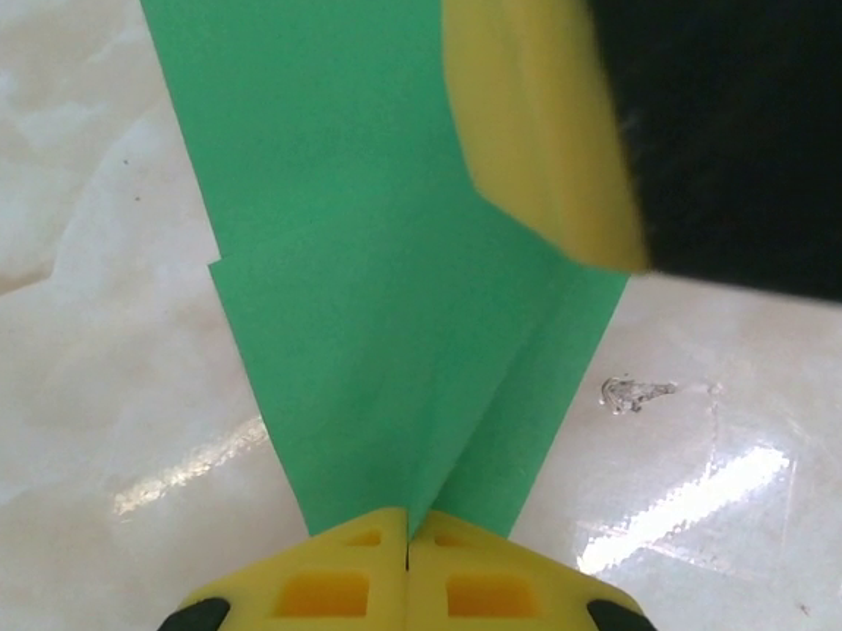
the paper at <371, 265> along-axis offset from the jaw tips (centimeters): 2.8
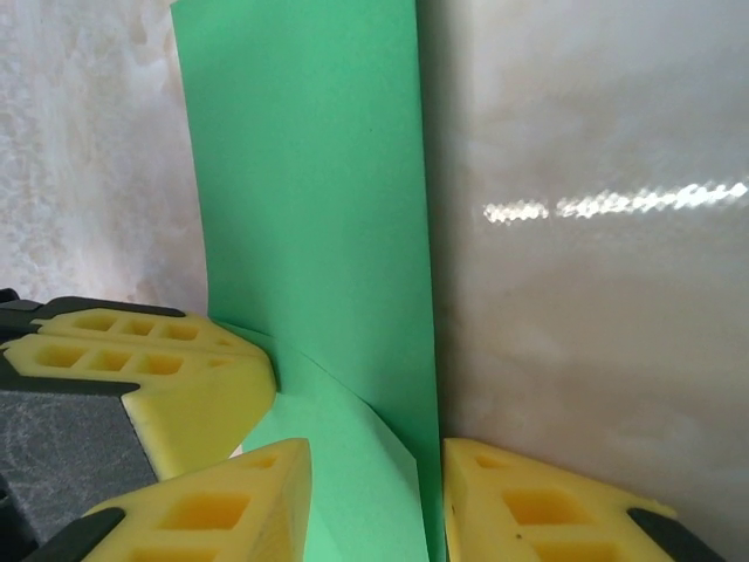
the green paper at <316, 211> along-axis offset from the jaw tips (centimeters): 3.3
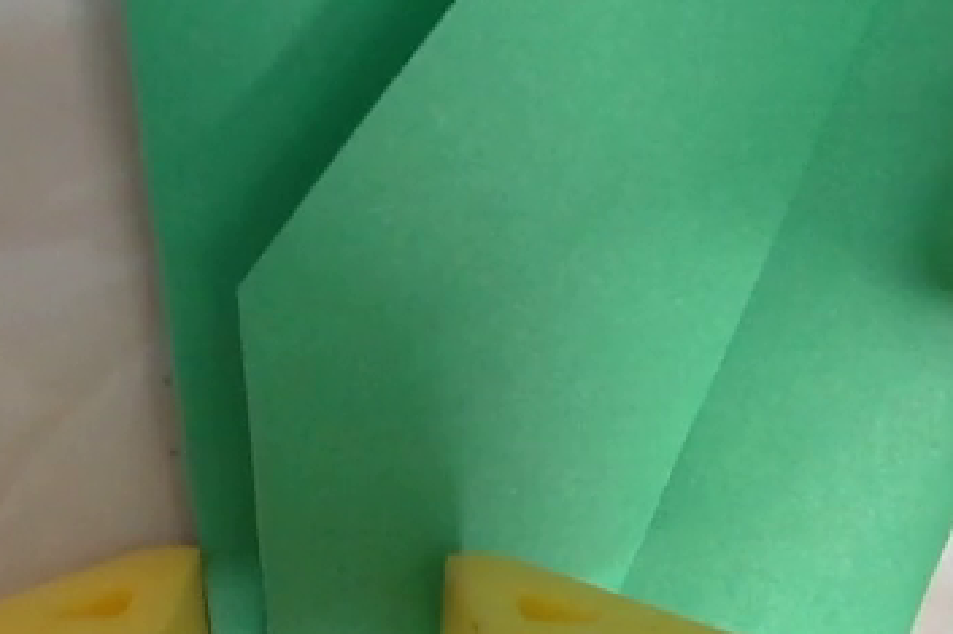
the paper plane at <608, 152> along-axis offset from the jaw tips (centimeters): 2.1
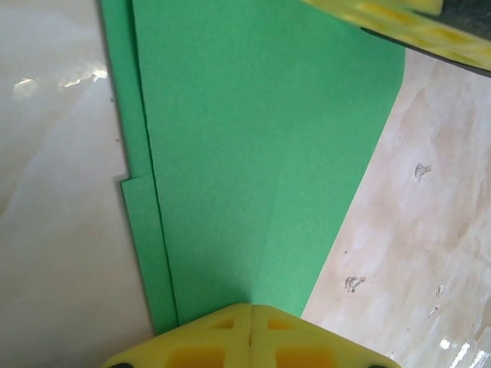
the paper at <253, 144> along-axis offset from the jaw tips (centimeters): 1.2
